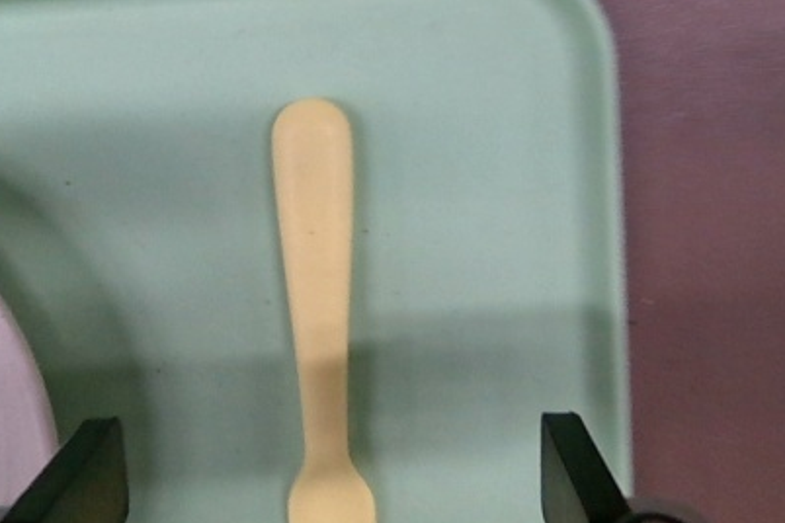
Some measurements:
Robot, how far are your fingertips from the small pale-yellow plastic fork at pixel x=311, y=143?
0.078 m
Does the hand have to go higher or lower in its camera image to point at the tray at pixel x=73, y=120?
up
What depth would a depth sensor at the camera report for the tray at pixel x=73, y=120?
0.217 m
